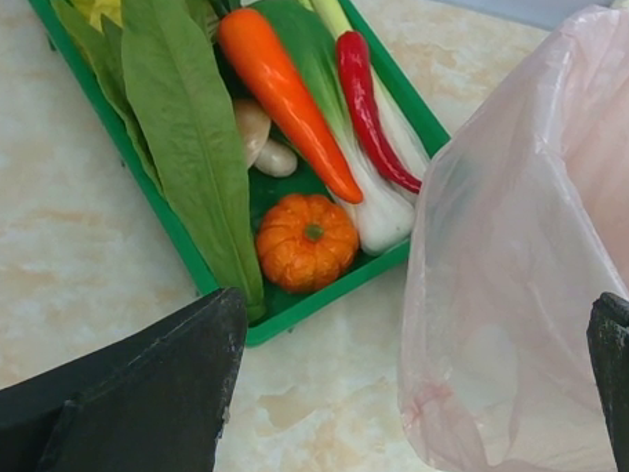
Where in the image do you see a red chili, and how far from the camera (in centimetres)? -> (368, 106), 48.8cm
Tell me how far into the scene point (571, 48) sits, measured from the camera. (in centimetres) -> 26.1cm
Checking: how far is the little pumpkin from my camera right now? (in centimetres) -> 45.5cm
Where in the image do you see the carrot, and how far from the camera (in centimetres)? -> (286, 93), 45.8cm
